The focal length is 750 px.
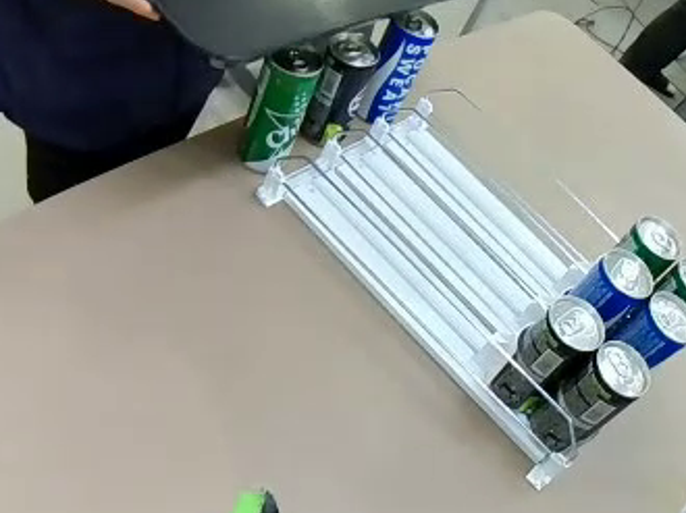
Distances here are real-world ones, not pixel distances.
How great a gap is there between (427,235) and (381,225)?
0.049 meters

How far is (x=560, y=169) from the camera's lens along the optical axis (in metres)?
0.898

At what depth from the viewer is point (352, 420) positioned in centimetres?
60.5

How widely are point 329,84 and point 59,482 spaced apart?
434 mm

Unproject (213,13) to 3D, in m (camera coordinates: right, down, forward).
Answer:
(-0.107, -0.195, 0.581)

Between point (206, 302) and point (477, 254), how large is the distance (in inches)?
11.19

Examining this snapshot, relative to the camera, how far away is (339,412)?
0.607 metres

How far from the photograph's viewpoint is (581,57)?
3.584 ft

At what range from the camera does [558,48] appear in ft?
3.553

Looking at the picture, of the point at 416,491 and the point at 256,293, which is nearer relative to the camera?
the point at 416,491

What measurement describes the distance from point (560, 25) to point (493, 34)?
16.3 cm

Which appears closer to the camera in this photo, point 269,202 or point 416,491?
point 416,491

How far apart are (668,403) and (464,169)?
1.113 ft

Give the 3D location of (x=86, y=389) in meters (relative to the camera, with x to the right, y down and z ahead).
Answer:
(-0.198, 0.099, 0.549)

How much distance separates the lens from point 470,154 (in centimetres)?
85.3

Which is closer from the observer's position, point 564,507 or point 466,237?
point 564,507

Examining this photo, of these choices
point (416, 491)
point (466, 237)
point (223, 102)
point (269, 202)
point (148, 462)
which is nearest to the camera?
point (148, 462)

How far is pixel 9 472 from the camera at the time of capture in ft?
1.615

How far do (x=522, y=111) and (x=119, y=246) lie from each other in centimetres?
55.7

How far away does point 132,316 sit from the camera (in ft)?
1.961

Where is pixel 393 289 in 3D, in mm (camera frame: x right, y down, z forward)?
(47, 31, 692)

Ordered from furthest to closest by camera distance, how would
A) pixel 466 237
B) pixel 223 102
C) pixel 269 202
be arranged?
pixel 223 102
pixel 466 237
pixel 269 202

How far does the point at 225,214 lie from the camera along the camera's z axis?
2.255 feet
